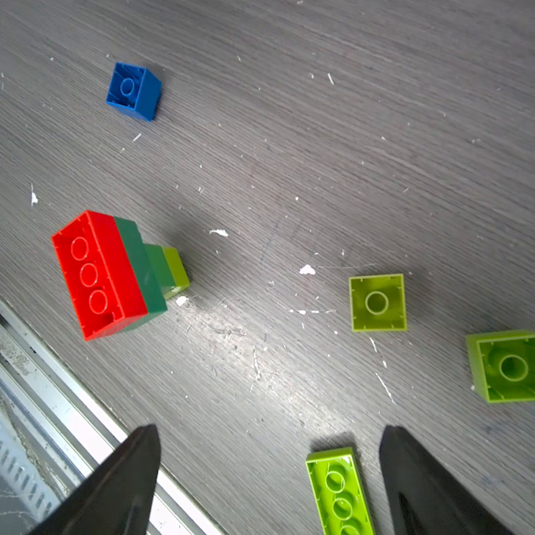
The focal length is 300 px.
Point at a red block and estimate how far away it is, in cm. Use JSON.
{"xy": [102, 285], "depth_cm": 17.5}
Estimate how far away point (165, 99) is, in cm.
25.3
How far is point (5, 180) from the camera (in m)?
0.309
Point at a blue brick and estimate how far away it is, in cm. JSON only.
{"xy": [135, 86], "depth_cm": 23.6}
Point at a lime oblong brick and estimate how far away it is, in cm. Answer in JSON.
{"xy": [334, 476], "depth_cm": 20.1}
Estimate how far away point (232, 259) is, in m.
0.233
